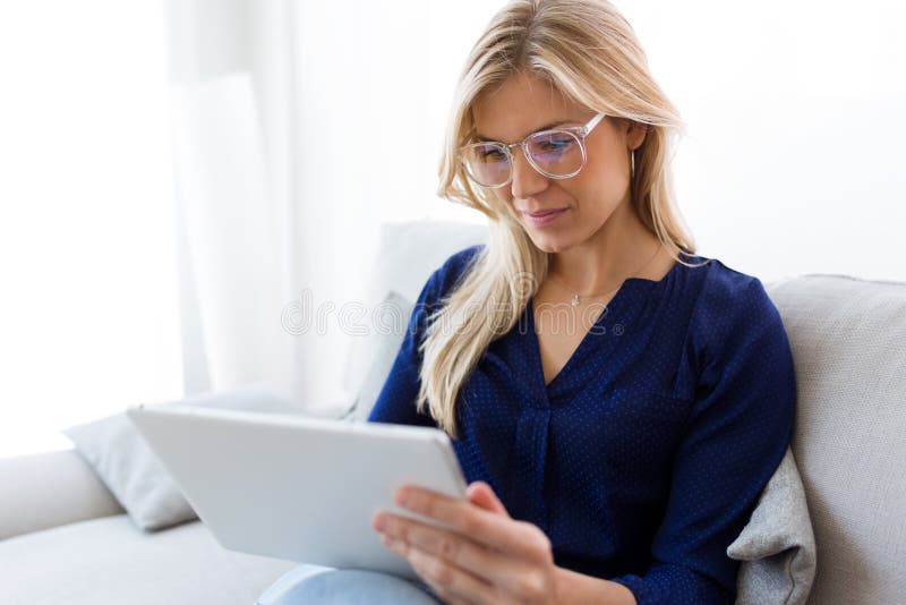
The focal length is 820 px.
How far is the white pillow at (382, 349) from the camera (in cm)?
166.0
